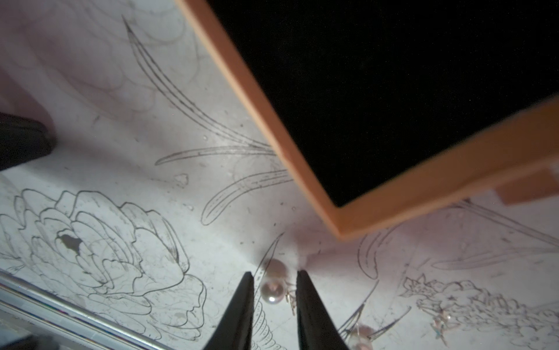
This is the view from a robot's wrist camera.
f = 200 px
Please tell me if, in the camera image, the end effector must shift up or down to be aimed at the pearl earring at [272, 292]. Down.
